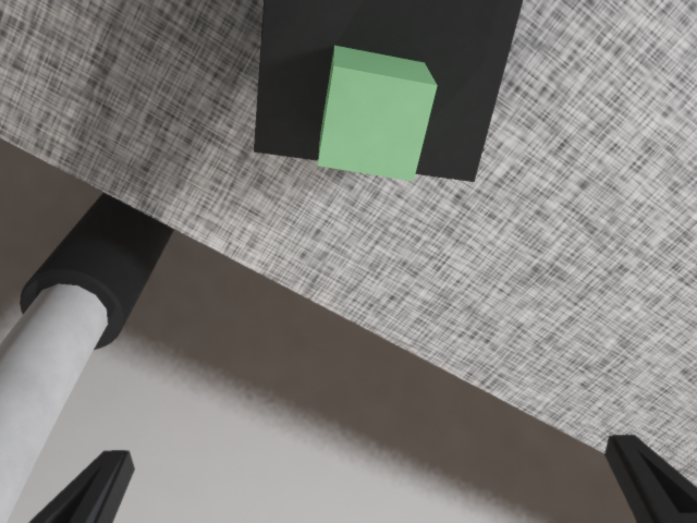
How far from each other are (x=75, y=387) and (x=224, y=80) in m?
0.435

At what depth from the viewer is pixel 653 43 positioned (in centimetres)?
44.7

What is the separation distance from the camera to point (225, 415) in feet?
2.619

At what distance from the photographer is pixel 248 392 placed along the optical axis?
33.71 inches

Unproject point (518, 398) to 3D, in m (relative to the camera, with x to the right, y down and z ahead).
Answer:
(0.182, 0.146, 0.629)

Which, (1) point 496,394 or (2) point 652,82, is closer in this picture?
(2) point 652,82

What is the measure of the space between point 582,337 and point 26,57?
0.543 metres

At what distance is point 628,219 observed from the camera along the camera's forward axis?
1.715ft

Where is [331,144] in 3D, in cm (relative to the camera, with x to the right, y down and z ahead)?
(-0.9, -6.6, 33.4)

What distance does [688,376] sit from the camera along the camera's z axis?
0.617m

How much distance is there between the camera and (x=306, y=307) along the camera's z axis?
1.117 m

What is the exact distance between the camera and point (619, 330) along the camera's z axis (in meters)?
0.585

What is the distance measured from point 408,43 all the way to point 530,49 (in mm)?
138

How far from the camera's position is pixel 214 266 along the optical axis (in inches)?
41.23

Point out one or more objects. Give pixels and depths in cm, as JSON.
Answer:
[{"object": "block", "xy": [376, 113], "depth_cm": 32.5}, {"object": "box", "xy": [391, 29], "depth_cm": 35.7}]

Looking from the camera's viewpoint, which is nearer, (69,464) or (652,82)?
(652,82)

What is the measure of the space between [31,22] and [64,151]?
3.86 inches
